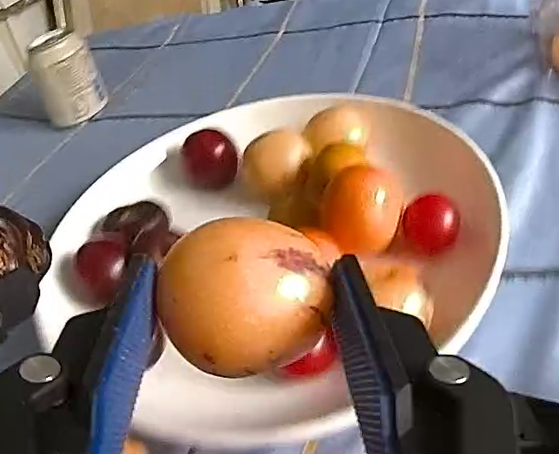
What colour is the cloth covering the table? The cloth is blue.
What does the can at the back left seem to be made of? Metal.
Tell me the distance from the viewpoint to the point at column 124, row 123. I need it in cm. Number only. 47.4
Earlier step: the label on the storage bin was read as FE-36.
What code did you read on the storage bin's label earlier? The storage bin's label read FE-36.
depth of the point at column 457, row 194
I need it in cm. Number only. 27.9
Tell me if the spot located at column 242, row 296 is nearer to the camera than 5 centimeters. No
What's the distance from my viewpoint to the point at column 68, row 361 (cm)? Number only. 8.5
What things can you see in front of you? A dish, assorted round fruit-like items, a can, a tablecloth and gripper fingers.
